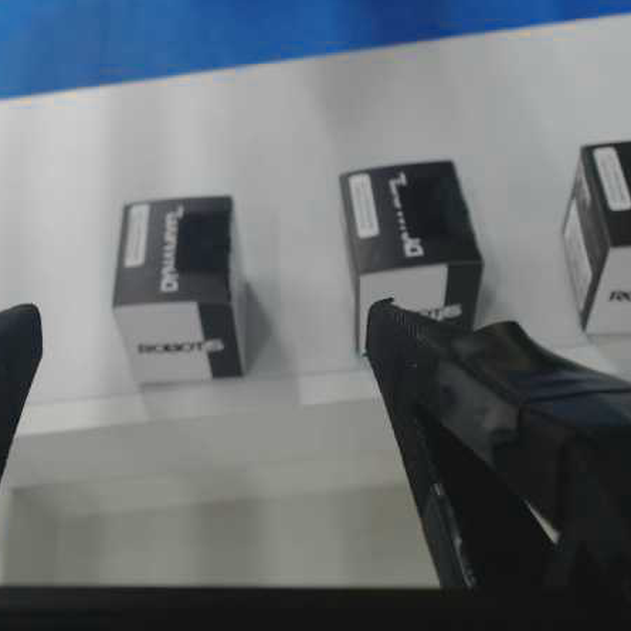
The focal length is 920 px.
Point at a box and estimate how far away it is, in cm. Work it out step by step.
Position in the image: (411, 244)
Endpoints: (351, 261), (476, 248)
Size in the image = sqrt((476 - 351)^2 + (261 - 248)^2) = 126 px
True size: about 4.7 cm
Depth = focal length * true size / size in the image = 920 * 4.7 / 126 = 34.3 cm
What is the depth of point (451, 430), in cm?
12.2
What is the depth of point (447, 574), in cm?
12.6
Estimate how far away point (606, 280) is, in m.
0.35
